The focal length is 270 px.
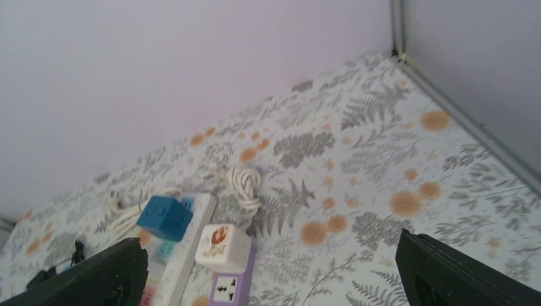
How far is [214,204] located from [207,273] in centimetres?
12.9

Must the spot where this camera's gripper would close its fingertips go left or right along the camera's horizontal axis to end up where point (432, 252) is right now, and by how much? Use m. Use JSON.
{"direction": "right", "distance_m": 0.045}

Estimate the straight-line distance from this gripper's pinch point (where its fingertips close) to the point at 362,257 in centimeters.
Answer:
33.6

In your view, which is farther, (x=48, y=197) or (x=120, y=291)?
(x=48, y=197)

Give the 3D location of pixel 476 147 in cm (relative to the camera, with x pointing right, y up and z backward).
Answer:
(31.8, 1.2, -42.0)

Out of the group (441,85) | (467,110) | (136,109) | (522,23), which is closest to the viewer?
(522,23)

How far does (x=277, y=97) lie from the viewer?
69.1cm

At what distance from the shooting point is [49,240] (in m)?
0.681

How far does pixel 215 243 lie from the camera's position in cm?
38.3

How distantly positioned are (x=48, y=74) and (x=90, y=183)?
336mm

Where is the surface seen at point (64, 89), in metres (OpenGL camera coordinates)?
(-0.440, 0.140, -0.577)

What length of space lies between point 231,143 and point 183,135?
0.169 m

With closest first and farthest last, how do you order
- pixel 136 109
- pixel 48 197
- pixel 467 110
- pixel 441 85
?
1. pixel 467 110
2. pixel 441 85
3. pixel 136 109
4. pixel 48 197

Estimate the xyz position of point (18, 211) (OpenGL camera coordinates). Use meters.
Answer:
(-0.757, -0.169, -0.810)

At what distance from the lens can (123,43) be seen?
536 millimetres

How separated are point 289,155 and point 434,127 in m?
0.266

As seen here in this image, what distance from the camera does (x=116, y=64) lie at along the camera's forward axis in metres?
0.561

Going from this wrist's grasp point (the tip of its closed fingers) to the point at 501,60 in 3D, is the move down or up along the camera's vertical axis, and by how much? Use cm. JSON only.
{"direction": "up", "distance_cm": 17.0}

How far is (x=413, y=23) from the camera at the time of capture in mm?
571

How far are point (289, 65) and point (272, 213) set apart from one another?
0.357 meters

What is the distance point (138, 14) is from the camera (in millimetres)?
505

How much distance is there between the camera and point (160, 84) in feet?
2.020

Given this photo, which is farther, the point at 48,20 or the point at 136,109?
the point at 136,109

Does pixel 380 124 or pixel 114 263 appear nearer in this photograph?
pixel 114 263

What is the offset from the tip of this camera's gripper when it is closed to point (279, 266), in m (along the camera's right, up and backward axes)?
(0.010, -0.139, -0.328)

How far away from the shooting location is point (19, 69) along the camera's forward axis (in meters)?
0.530

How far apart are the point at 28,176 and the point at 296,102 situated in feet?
2.413
